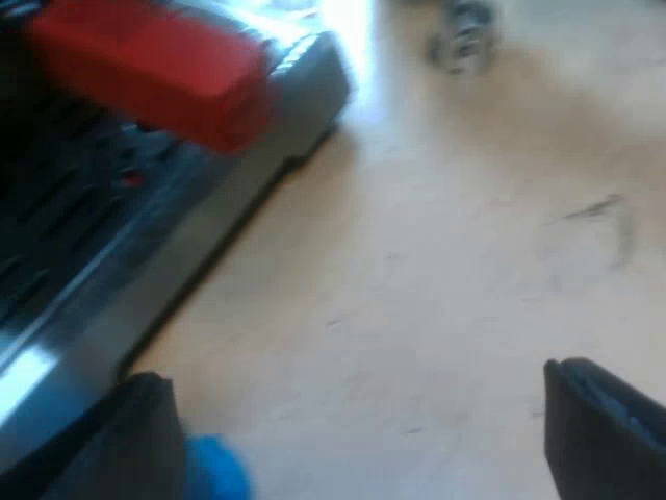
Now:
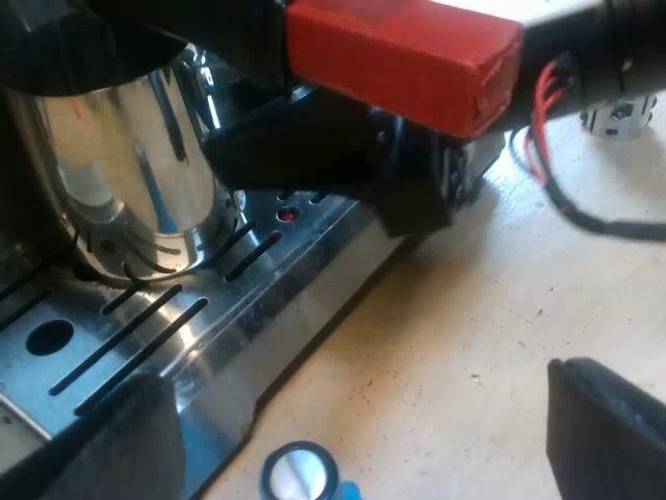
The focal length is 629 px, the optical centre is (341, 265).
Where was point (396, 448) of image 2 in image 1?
[263, 396]
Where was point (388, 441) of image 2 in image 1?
[255, 390]
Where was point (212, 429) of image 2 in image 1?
[73, 403]
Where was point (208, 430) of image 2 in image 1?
[68, 405]
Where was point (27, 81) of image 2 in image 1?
out of view
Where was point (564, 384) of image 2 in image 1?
on the gripper
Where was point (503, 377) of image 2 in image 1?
[360, 318]
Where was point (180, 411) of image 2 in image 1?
[34, 392]
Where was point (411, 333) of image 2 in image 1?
[275, 284]
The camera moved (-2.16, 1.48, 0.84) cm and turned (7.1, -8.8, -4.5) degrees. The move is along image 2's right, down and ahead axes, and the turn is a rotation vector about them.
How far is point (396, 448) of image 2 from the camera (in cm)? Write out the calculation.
Same point in image 1: (263, 396)
Lens distortion: small
With the camera's turn undone = (263, 396) rotated by (-7.1, 8.8, 4.5) degrees = (346, 476)
Shift in x = 346 - 396 = -50 px
Pixels from centre = 346 - 341 = 5 px
Depth = (focal length * move right - pixels from centre * move ahead) / shift = (629 * (-2.16) - 5 * 0.84) / (-50) = (-1358.64 - 4.2) / (-50) = -1362.84 / (-50) = 27.3 cm
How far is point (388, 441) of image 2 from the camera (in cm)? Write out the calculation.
Same point in image 1: (255, 390)
Lens distortion: small
With the camera's turn undone = (255, 390) rotated by (-7.1, 8.8, 4.5) degrees = (338, 468)
Shift in x = 338 - 388 = -50 px
Pixels from centre = 338 - 341 = -3 px
Depth = (focal length * move right - pixels from centre * move ahead) / shift = (629 * (-2.16) - (-3) * 0.84) / (-50) = (-1358.64 - (-2.52)) / (-50) = -1356.12 / (-50) = 27.1 cm
